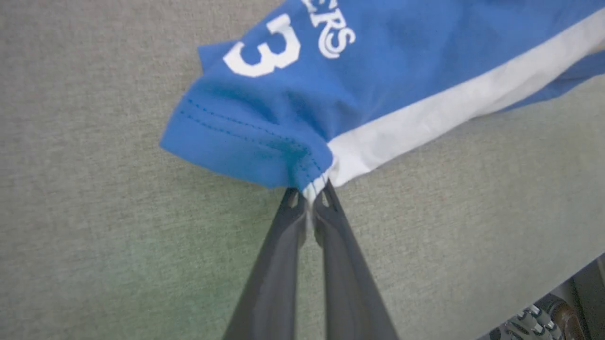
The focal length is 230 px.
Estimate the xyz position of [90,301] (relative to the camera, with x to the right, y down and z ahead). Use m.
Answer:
(-0.089, 0.061, 0.092)

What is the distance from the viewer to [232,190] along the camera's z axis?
0.361ft

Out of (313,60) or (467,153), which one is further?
(467,153)

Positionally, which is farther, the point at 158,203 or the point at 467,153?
the point at 467,153

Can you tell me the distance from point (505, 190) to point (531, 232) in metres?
0.039

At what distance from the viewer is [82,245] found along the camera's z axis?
0.306ft

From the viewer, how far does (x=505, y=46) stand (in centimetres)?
10.4

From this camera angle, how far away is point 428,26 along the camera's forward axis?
3.88 inches

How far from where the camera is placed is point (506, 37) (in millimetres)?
103

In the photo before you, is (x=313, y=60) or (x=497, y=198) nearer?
(x=313, y=60)

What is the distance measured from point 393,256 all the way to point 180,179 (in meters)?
0.119

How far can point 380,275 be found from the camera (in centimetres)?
12.4

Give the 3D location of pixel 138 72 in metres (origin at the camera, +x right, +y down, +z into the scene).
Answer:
(-0.077, -0.042, 0.107)

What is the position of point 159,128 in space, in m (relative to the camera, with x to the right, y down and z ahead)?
(-0.065, -0.015, 0.106)

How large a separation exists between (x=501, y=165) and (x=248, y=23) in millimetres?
186

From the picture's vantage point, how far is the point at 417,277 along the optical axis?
0.423 ft

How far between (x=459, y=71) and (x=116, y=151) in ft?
0.535

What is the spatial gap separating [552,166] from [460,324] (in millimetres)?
139

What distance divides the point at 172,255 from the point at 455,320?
165 millimetres

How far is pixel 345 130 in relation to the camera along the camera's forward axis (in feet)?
0.361

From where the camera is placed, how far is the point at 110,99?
0.103m
